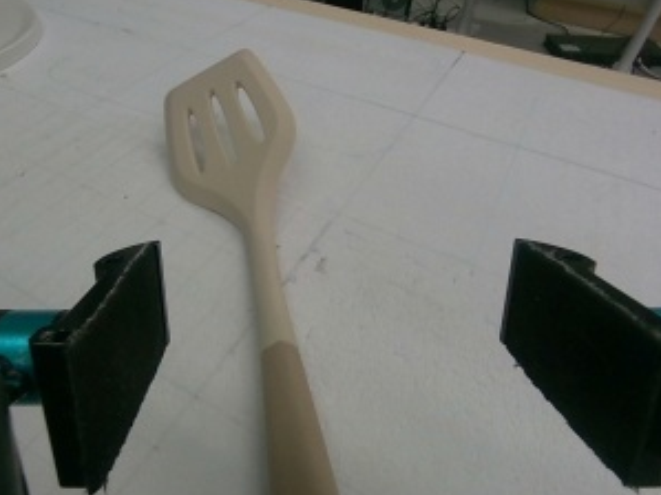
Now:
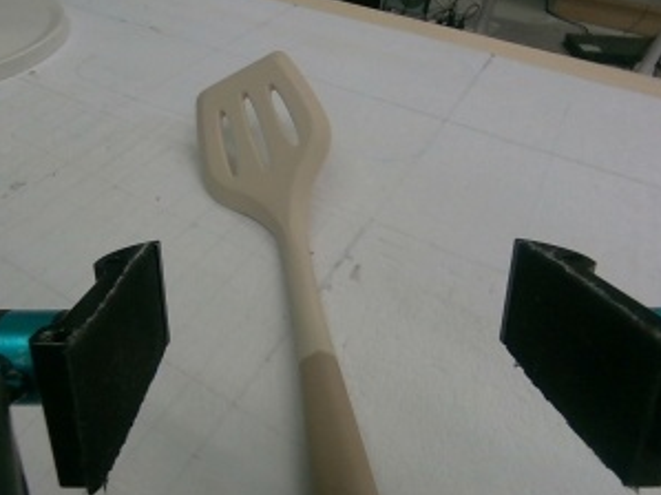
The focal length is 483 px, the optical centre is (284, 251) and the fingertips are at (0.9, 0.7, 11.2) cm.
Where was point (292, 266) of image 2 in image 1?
[258, 260]
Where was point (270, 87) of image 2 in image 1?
[237, 85]
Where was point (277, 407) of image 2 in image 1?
[239, 398]
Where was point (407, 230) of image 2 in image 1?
[374, 223]
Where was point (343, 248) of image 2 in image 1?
[309, 241]
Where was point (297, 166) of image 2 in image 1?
[262, 162]
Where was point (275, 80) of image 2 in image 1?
[241, 78]
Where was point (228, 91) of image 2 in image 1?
[196, 90]
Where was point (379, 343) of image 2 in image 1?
[342, 333]
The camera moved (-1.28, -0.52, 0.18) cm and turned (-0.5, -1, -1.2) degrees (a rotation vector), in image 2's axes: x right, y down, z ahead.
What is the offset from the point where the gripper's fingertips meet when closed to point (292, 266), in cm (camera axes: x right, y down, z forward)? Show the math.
Match in image 1: (258, 260)
Lens distortion: small
With the camera's turn undone = (258, 260) rotated by (0.5, 1, 1.2) degrees = (266, 255)
Shift in x = 266 - 292 = -26 px
Pixels from centre = 266 - 284 = -18 px
Depth = (focal length * move right - pixels from centre * move ahead) / shift = (483 * (-1.28) - (-18) * 0.18) / (-26) = (-618.24 - (-3.24)) / (-26) = -615 / (-26) = 23.7 cm
Right of the camera = (x - centre x) * depth / focal length = (292 - 284) * 23.7 / 483 = 0.4 cm
Down from the camera = (y - centre y) * depth / focal length = (266 - 251) * 23.7 / 483 = 0.7 cm
From the fingertips = (right, down, depth) - fingertips = (0.4, 0.7, 23.7) - (0.9, 0.7, 11.2) = (-0.5, 0.0, 12.5) cm
Would closing now pinch that exact spot? no
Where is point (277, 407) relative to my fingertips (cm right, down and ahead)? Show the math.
Match in image 1: (239, 398)
Lens distortion: small
With the camera's turn undone = (239, 398) rotated by (0.5, 1, 1.2) degrees = (245, 392)
Shift in x = 245 - 277 = -32 px
Pixels from centre = 245 - 284 = -39 px
Depth = (focal length * move right - pixels from centre * move ahead) / shift = (483 * (-1.28) - (-39) * 0.18) / (-32) = (-618.24 - (-7.02)) / (-32) = -611.22 / (-32) = 19.1 cm
Right of the camera = (x - centre x) * depth / focal length = (277 - 284) * 19.1 / 483 = -0.3 cm
Down from the camera = (y - centre y) * depth / focal length = (407 - 251) * 19.1 / 483 = 6.2 cm
From the fingertips = (right, down, depth) - fingertips = (-0.3, 6.2, 19.1) - (0.9, 0.7, 11.2) = (-1.2, 5.5, 7.9) cm
Would closing now pinch that exact spot? no
